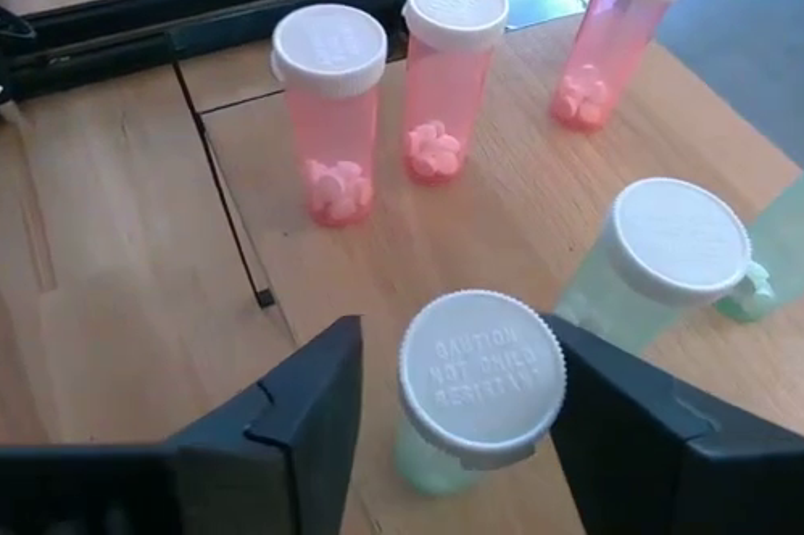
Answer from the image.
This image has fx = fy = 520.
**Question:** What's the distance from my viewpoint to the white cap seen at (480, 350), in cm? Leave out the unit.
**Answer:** 8.2

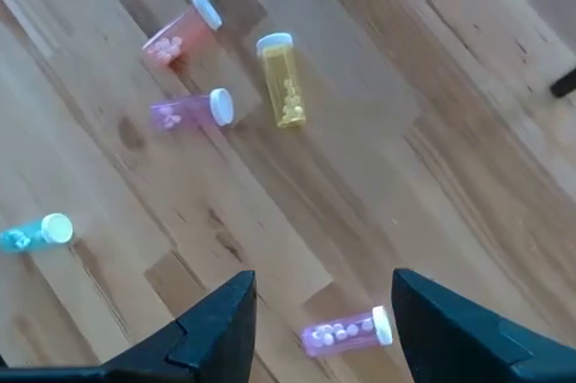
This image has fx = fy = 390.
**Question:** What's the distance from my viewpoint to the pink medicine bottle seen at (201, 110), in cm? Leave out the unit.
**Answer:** 31.8

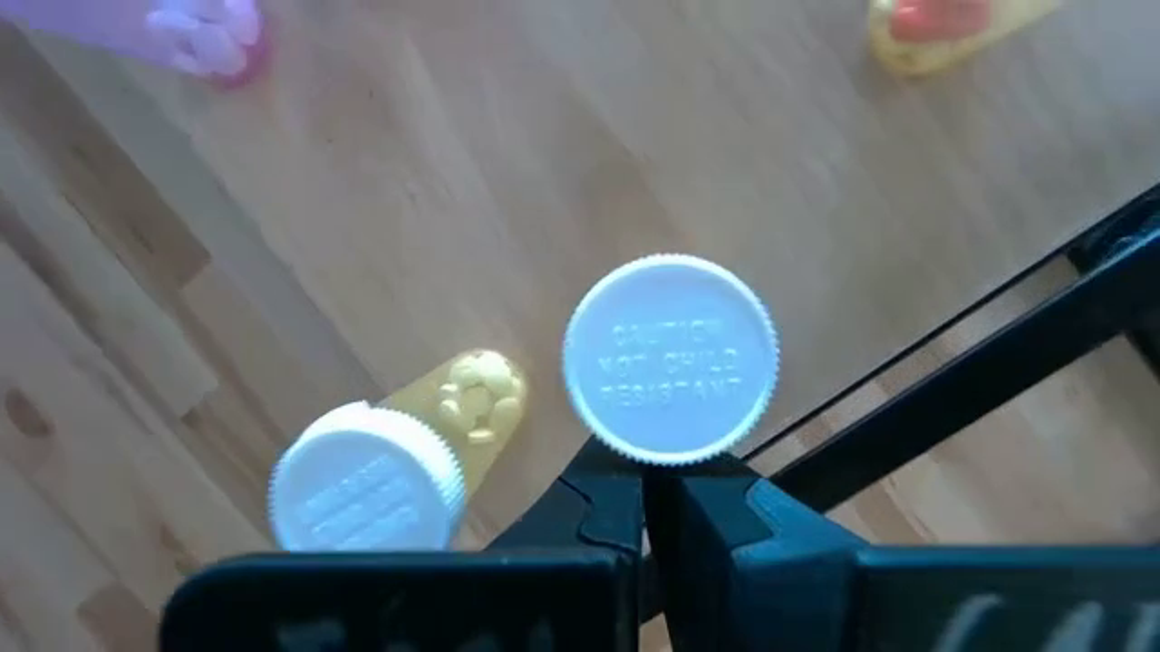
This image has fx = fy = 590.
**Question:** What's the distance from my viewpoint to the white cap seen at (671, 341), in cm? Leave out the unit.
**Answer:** 7.3

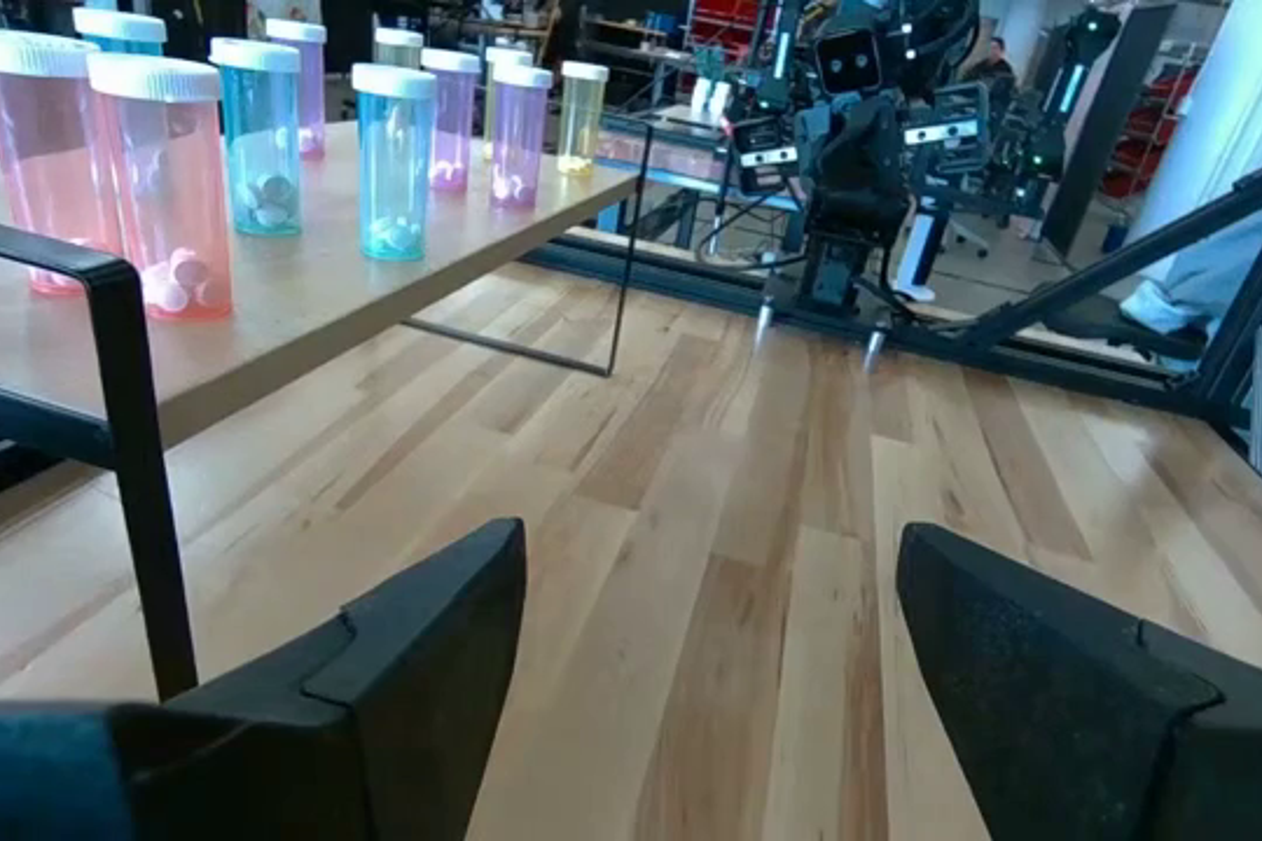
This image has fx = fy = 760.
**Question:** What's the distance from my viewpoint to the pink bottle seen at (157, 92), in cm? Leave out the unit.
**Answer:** 16.8

